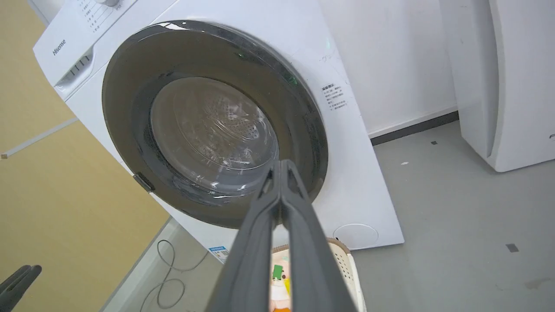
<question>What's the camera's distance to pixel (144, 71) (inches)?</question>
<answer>around 14.9 in</answer>
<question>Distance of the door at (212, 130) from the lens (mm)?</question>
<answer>around 502 mm</answer>
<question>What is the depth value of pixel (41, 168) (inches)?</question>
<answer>around 32.5 in</answer>
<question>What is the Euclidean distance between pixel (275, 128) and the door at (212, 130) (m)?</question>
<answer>around 0.184 m</answer>
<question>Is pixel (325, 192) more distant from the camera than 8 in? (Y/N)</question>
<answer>Y</answer>
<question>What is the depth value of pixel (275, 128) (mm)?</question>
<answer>around 393 mm</answer>
